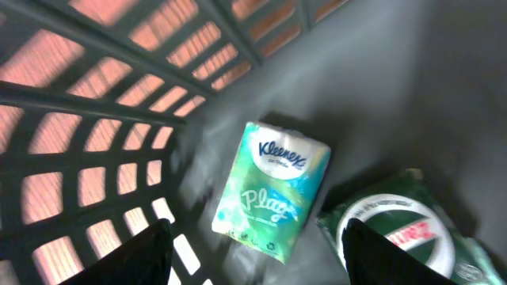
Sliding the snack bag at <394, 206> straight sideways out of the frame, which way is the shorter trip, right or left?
right
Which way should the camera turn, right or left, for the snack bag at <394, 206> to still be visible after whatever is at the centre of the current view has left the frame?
right
